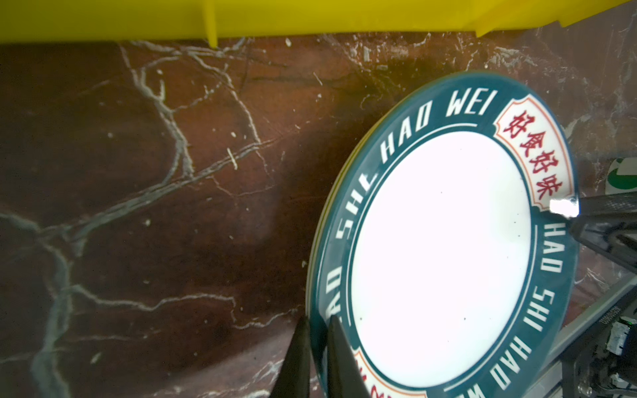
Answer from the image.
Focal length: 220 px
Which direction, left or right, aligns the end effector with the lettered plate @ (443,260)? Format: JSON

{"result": "right"}

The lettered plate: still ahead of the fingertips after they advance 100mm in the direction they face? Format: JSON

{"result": false}

